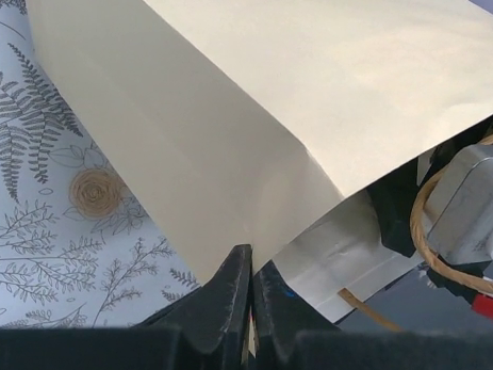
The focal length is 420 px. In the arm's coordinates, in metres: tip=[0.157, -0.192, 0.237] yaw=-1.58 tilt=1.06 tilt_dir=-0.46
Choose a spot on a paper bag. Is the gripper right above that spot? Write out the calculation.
Paper bag: pixel (252, 84)
Spot straight below the gripper: (80, 236)
Error right in the image ~ -0.019 m (as if seen from straight overhead; perspective puts the point's pixel right of the landing spot)
Error up in the image ~ 0.051 m
Image right, in the arm's axes = (cos(yaw), sin(yaw)) = (cos(-1.58), sin(-1.58)) = (-0.009, -1.000)
Image up, in the arm's axes = (-sin(yaw), cos(yaw)) = (1.000, -0.009)
Move = error right * image right + error up * image up = -0.019 * (-0.009, -1.000) + 0.051 * (1.000, -0.009) = (0.051, 0.019) m
Target = tip + move = (0.157, -0.192) + (0.051, 0.019) = (0.208, -0.173) m
Length of the move = sqrt(0.051**2 + 0.019**2) = 0.054 m
Lined up (within 0.02 m)? 0.054 >= 0.02, so no
